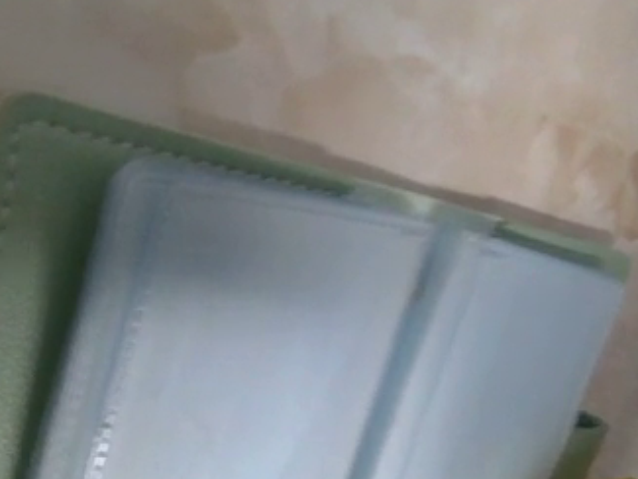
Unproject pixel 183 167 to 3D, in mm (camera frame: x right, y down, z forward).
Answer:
(-17, -9, 98)

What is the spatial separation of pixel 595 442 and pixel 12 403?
0.512 feet

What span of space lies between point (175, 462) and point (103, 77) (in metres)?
0.052

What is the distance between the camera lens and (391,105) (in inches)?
5.20

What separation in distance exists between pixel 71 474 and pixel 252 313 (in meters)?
0.033

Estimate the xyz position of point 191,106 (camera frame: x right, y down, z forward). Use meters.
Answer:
(-0.017, -0.018, 0.105)

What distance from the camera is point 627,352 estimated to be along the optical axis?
0.740 ft

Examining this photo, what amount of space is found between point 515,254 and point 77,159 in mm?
89

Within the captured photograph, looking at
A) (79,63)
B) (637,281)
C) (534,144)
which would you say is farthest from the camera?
(637,281)

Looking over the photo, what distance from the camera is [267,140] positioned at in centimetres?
11.6

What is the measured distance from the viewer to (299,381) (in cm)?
11.9

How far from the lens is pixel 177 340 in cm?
10.0

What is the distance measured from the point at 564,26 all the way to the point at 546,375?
0.234 ft

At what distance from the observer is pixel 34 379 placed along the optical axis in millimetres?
91

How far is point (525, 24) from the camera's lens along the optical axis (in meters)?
0.151

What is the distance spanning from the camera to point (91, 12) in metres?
0.092

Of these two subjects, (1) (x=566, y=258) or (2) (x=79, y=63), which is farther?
(1) (x=566, y=258)

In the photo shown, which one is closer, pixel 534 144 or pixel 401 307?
pixel 401 307

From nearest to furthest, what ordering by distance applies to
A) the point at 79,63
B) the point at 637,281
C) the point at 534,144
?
1. the point at 79,63
2. the point at 534,144
3. the point at 637,281

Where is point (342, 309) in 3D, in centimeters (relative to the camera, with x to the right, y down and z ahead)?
(0.3, 1.1, 12.1)

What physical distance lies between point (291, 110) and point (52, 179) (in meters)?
0.041

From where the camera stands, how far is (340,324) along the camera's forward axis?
0.122 metres
